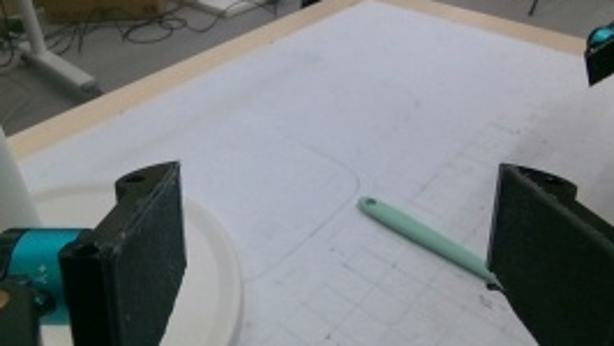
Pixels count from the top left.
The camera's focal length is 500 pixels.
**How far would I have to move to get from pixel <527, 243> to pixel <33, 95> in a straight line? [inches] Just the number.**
75.4

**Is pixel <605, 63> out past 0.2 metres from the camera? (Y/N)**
Y.

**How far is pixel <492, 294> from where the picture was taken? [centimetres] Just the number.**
29.8

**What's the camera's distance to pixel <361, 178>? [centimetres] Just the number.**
38.1

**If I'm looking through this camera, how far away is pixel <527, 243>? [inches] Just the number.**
3.7

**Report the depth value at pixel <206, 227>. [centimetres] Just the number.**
32.1

